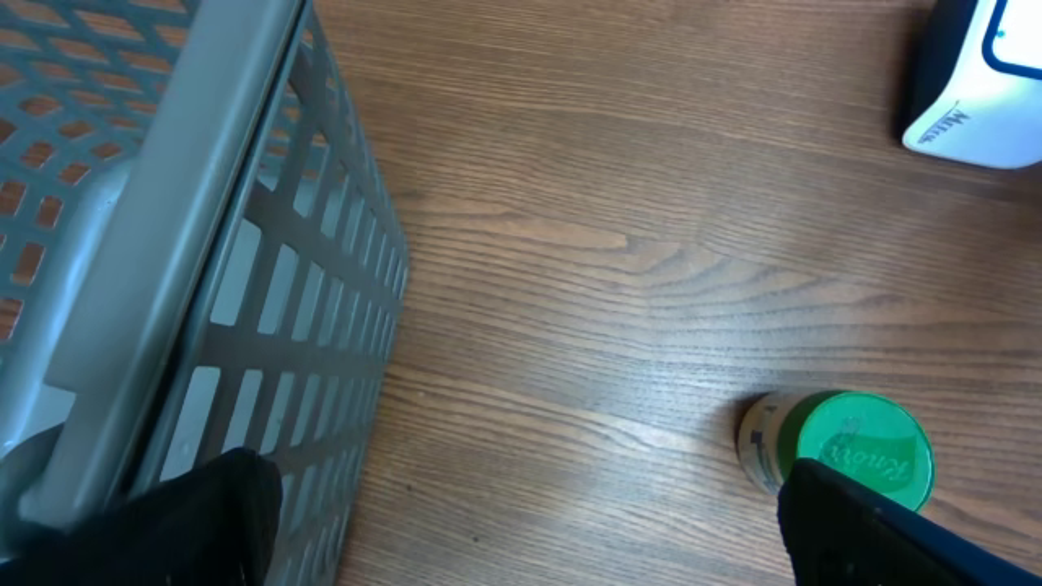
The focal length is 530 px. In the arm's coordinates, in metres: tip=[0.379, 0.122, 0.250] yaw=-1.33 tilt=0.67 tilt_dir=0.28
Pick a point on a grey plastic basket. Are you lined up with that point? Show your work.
Grey plastic basket: pixel (204, 261)
Where the gripper would land if it went straight down: (533, 429)
Gap right in the image: about -0.059 m
Gap up in the image: about 0.039 m
Image right, in the arm's axes = (cos(yaw), sin(yaw)) = (cos(-1.33), sin(-1.33)) = (0.238, -0.971)
Image up, in the arm's axes = (-sin(yaw), cos(yaw)) = (0.971, 0.238)
Move = gap right * image right + gap up * image up = -0.059 * (0.238, -0.971) + 0.039 * (0.971, 0.238) = (0.024, 0.067) m
New position = tip + move = (0.379, 0.122) + (0.024, 0.067) = (0.403, 0.189) m
Distance to move = sqrt(0.024^2 + 0.067^2) = 0.071 m
Lined up (within 0.02 m)? 0.071 >= 0.02, so no
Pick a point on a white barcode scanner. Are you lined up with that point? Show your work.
White barcode scanner: pixel (974, 106)
Where the gripper would land if it went straight down: (533, 429)
Gap right in the image: about 0.271 m
Gap up in the image: about 0.197 m
Image right, in the arm's axes = (cos(yaw), sin(yaw)) = (cos(-1.33), sin(-1.33)) = (0.238, -0.971)
Image up, in the arm's axes = (-sin(yaw), cos(yaw)) = (0.971, 0.238)
Move = gap right * image right + gap up * image up = 0.271 * (0.238, -0.971) + 0.197 * (0.971, 0.238) = (0.256, -0.216) m
New position = tip + move = (0.379, 0.122) + (0.256, -0.216) = (0.635, -0.094) m
Distance to move = sqrt(0.256^2 + (-0.216)^2) = 0.335 m
Lined up (within 0.02 m)? 0.335 >= 0.02, so no
